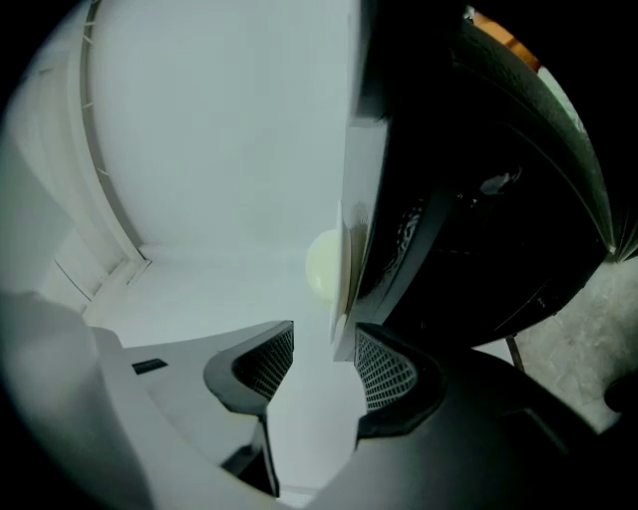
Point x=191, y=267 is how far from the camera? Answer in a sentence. In camera coordinates, point x=191, y=267 has a depth of 82.6cm.
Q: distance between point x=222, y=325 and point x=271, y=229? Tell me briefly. Straight-line distance, point x=222, y=325 to point x=271, y=229: 49.4cm.
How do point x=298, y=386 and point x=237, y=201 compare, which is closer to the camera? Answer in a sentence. Between point x=237, y=201 and point x=298, y=386, the nearer to the camera turns out to be point x=298, y=386.
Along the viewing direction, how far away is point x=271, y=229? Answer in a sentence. The camera sees point x=271, y=229 at a depth of 64.3cm.
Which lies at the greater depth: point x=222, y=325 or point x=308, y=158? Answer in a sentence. Of point x=222, y=325 and point x=308, y=158, the more distant from the viewpoint is point x=222, y=325.
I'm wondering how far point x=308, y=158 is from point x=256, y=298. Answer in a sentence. Point x=256, y=298 and point x=308, y=158 are 64.2cm apart.
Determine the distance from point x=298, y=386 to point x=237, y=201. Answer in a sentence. In the real scene, point x=298, y=386 and point x=237, y=201 are separated by 74.9cm, point to point.
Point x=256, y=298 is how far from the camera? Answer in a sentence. Point x=256, y=298 is at a depth of 68.5cm.
